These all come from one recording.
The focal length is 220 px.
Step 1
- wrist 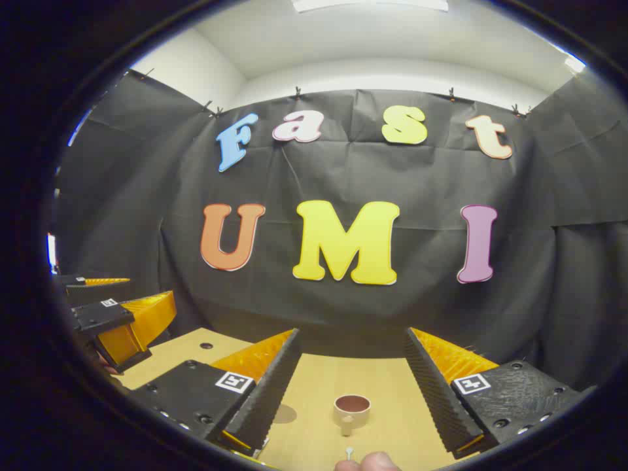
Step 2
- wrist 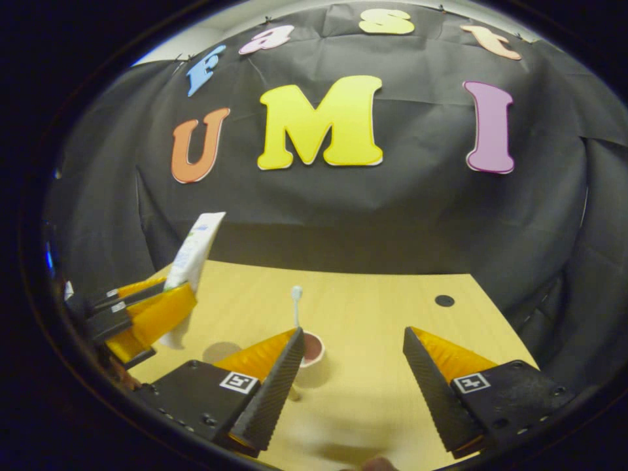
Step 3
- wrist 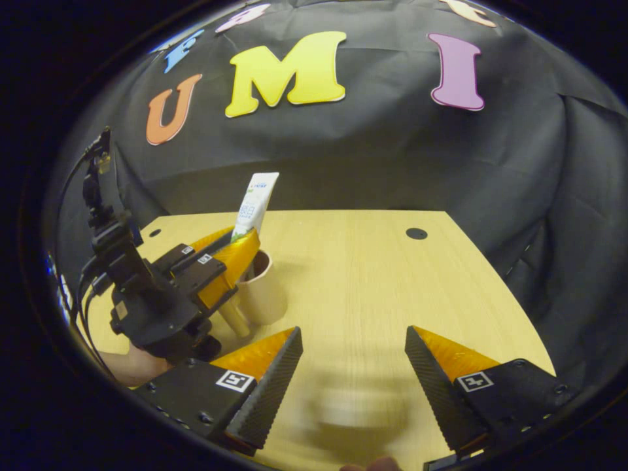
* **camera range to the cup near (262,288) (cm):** 25.1
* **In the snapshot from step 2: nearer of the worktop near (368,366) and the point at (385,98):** worktop near (368,366)
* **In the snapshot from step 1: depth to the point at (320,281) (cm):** 69.0
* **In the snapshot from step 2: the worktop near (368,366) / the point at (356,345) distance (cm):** 6.0
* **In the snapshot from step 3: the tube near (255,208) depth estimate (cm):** 22.4
